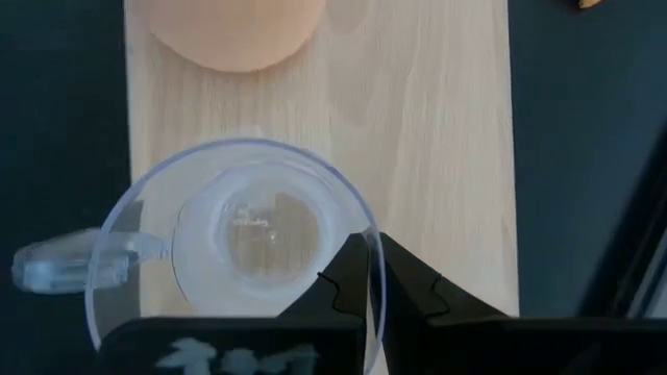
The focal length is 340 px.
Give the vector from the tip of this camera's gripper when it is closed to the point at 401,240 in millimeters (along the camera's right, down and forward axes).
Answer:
(24, 8, 66)

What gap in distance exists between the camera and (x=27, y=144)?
173 mm

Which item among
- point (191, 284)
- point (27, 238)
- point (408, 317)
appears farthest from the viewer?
point (27, 238)

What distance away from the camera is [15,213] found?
0.172 meters

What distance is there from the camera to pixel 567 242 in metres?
0.251

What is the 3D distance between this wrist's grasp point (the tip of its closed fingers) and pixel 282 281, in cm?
6.7

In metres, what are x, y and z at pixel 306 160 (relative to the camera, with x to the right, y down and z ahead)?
(-0.014, -0.014, 0.164)

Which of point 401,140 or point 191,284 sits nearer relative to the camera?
point 191,284

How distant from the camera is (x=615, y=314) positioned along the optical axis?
0.816 ft

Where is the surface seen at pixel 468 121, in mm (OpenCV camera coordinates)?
(72, -36, 181)

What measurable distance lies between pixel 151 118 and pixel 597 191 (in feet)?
0.996

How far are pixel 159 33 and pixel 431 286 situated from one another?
0.510 feet

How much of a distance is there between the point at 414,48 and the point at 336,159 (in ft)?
0.235

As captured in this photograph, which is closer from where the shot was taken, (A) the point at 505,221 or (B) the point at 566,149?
(A) the point at 505,221

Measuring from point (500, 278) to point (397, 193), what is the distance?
0.077 meters

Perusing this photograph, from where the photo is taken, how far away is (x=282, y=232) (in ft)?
0.529

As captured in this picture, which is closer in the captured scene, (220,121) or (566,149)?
(220,121)

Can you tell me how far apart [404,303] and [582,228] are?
0.253 metres

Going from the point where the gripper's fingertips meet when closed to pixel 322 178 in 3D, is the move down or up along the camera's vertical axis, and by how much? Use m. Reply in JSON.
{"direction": "up", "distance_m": 0.024}

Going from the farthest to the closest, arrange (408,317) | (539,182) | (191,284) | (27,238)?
(539,182), (27,238), (191,284), (408,317)

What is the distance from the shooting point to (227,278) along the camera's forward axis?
0.155m

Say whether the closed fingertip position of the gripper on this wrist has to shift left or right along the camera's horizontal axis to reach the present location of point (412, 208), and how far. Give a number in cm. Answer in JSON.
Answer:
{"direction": "right", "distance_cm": 3.0}

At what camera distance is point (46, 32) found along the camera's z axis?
0.177 meters

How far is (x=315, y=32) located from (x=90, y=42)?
4.87 inches

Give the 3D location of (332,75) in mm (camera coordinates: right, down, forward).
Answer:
(-1, -56, 168)

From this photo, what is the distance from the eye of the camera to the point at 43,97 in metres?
0.175

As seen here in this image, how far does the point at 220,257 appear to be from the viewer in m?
0.155
